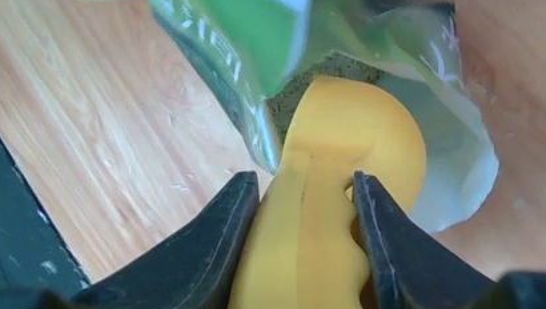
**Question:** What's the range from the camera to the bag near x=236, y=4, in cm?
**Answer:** 18 cm

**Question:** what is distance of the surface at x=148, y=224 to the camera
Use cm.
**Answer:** 49 cm

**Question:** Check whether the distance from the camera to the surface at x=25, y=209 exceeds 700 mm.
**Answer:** No

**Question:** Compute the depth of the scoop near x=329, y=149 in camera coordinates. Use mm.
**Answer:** 177 mm

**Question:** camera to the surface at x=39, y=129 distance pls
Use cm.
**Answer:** 52 cm

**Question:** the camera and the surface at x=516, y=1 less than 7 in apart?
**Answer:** No

